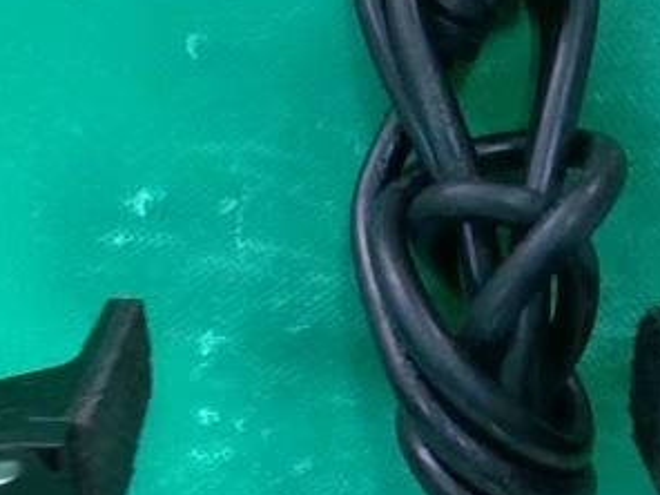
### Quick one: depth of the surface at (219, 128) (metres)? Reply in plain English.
Seen from the camera, the surface at (219, 128) lies at a depth of 0.166m.

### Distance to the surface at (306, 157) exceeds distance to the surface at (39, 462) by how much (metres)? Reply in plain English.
Subtracting the depth of the surface at (39, 462) from that of the surface at (306, 157) gives 0.051m.

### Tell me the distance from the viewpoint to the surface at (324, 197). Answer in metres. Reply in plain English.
Seen from the camera, the surface at (324, 197) lies at a depth of 0.165m.

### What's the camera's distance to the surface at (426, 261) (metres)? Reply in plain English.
Measured from the camera, the surface at (426, 261) is 0.151m away.

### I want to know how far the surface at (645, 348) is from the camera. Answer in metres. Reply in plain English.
In this image, the depth of the surface at (645, 348) is roughly 0.152m.

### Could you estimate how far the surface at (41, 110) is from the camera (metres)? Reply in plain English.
From the viewpoint of this photo, the surface at (41, 110) is 0.168m away.

